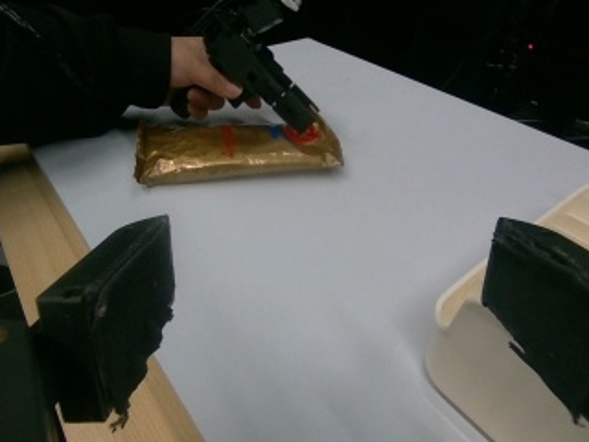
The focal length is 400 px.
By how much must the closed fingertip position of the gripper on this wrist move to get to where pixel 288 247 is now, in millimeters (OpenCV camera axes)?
(-12, 14, 202)

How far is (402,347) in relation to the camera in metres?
0.251

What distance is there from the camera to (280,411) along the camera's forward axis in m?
0.217

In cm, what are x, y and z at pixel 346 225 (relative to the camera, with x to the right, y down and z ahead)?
(4.4, 0.4, 33.8)

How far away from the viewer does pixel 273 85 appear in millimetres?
363

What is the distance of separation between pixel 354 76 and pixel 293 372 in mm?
488

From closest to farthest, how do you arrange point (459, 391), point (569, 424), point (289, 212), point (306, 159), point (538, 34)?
point (569, 424), point (459, 391), point (289, 212), point (306, 159), point (538, 34)

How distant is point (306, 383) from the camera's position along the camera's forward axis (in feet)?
0.753

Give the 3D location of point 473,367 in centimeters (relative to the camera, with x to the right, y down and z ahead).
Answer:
(8.4, 6.9, 18.8)

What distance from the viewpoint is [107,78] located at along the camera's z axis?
1.226 ft

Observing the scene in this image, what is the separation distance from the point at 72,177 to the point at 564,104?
83.65 inches

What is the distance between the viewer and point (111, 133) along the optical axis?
1.442 feet

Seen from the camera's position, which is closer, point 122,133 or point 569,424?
point 569,424

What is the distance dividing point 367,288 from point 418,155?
0.675 feet

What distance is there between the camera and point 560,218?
0.281 meters

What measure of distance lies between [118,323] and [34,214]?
13.99 inches

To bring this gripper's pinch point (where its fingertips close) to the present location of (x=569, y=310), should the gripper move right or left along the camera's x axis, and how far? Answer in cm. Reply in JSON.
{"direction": "right", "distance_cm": 4.2}

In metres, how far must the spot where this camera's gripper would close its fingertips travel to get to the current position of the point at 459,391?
0.147

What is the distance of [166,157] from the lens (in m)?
0.365

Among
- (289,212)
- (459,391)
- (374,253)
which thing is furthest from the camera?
(289,212)

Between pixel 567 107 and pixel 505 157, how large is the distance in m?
1.775

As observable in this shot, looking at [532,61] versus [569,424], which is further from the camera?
[532,61]

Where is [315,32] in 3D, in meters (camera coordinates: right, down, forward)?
(0.082, -0.738, 1.560)

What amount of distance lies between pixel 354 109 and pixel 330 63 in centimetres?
16.7

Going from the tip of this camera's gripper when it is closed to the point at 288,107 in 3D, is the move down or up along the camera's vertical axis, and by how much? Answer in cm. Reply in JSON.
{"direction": "up", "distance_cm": 11.3}

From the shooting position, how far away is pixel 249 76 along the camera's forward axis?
1.202 feet

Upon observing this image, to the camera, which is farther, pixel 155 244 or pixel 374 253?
pixel 374 253
